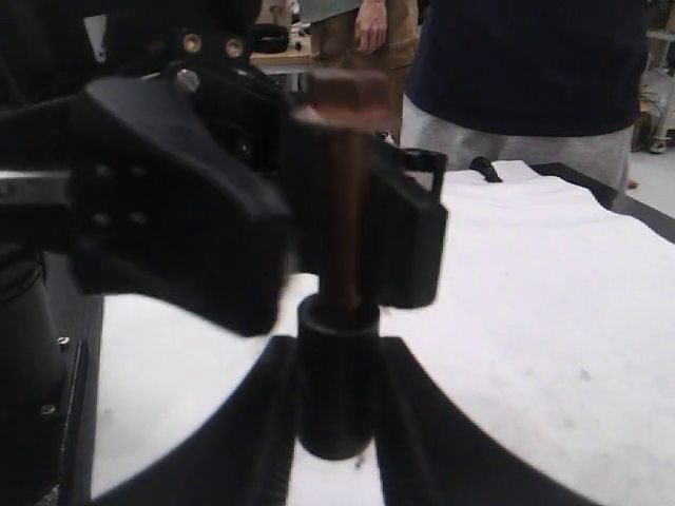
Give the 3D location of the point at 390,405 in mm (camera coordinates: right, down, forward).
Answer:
(9, 32, 94)

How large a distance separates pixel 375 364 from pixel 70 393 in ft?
1.089

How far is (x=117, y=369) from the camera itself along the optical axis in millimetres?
398

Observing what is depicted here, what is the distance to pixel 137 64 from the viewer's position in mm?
173

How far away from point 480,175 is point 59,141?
0.705m

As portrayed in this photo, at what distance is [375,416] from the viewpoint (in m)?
0.107

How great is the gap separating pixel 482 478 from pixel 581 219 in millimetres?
634

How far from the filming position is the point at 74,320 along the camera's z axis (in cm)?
45.0

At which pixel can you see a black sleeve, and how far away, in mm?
(339, 386), 105 mm

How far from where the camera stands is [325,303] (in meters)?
0.107

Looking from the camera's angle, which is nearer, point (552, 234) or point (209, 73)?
point (209, 73)

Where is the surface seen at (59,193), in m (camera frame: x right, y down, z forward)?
(-0.066, -0.009, 0.124)

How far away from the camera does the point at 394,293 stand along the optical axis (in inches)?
4.10

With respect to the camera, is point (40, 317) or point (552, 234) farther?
point (552, 234)

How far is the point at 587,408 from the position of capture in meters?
0.366

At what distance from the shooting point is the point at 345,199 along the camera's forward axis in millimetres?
97

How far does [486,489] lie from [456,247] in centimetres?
52.4

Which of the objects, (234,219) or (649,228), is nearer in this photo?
(234,219)
